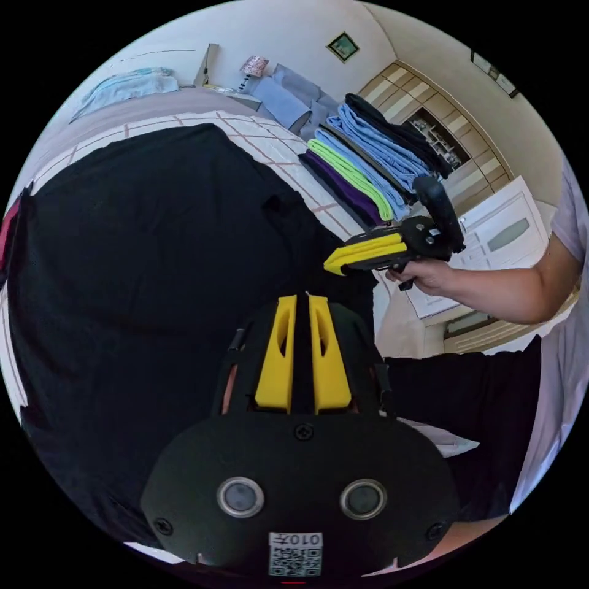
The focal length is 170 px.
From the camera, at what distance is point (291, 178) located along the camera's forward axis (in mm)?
439

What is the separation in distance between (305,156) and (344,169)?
0.17m

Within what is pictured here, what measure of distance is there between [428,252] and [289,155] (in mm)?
629

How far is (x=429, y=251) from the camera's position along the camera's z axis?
153 millimetres

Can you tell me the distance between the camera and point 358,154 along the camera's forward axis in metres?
0.41

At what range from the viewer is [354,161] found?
1.424 feet

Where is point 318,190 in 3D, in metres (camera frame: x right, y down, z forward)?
(0.069, -0.361, 0.497)

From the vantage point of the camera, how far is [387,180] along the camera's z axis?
1.369 ft

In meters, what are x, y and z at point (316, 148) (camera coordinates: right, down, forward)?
(0.066, -0.540, 0.468)

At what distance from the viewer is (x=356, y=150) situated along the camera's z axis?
15.57 inches

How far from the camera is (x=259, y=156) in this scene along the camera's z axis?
40.5 cm

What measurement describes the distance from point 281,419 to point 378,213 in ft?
2.08

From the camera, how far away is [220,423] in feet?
0.16

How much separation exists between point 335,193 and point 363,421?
642 millimetres

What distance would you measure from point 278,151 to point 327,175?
0.650ft

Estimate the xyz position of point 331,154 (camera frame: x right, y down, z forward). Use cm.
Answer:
(11.7, -50.2, 45.7)

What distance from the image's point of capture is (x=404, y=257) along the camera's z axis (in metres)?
0.17
